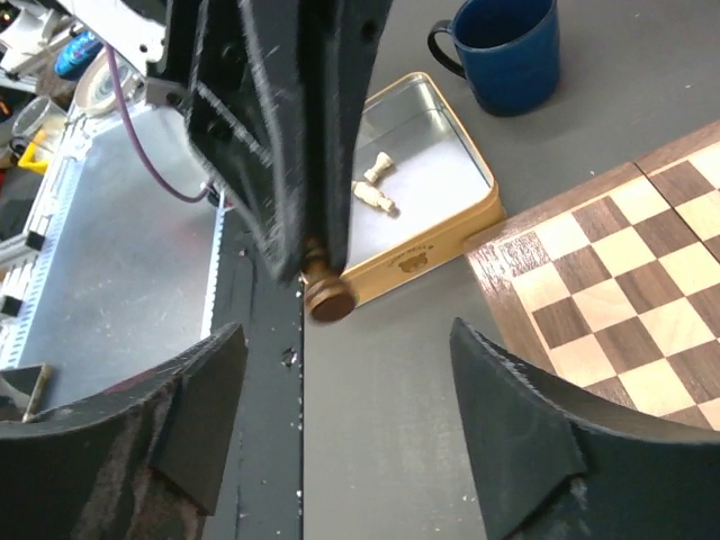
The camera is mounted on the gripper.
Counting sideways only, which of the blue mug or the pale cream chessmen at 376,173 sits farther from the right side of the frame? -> the pale cream chessmen
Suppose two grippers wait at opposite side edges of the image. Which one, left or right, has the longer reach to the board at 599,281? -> left
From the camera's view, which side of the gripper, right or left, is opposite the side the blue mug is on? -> left
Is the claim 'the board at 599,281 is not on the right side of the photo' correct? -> no
